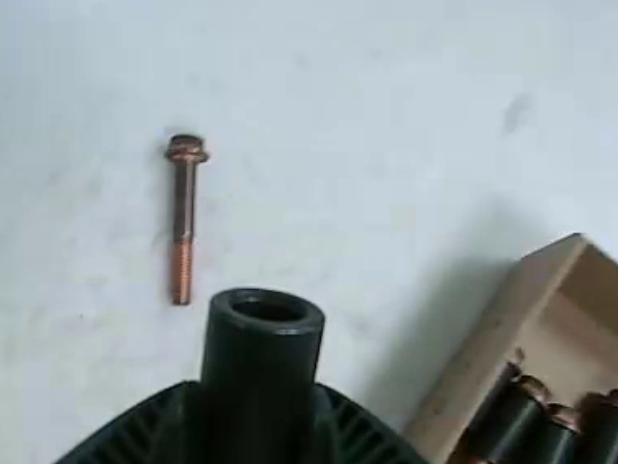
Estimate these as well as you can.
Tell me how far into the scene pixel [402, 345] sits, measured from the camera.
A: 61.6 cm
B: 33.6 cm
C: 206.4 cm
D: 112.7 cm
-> B
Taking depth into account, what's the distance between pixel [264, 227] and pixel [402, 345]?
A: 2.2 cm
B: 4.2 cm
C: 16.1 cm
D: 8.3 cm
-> D
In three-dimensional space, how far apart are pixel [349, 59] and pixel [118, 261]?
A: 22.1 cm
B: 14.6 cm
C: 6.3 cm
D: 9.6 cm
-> B
